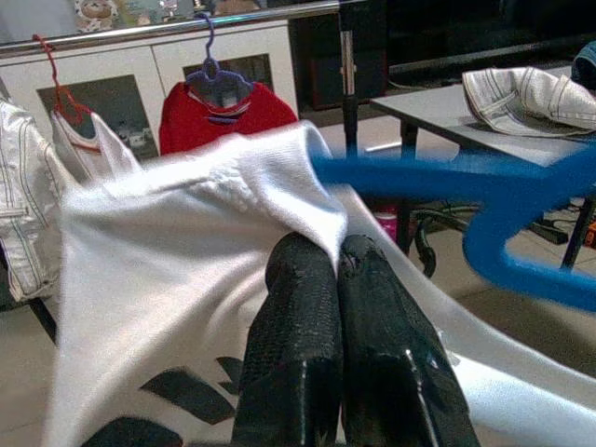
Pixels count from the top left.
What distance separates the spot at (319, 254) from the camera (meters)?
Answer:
about 0.079 meters
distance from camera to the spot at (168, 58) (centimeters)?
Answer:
about 89.8 centimeters
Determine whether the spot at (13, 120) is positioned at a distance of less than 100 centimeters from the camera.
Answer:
yes
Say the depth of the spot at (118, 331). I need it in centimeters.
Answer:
about 11.7 centimeters
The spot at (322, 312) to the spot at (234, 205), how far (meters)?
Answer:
about 0.040 meters
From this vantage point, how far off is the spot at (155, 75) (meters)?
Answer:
about 0.908 meters
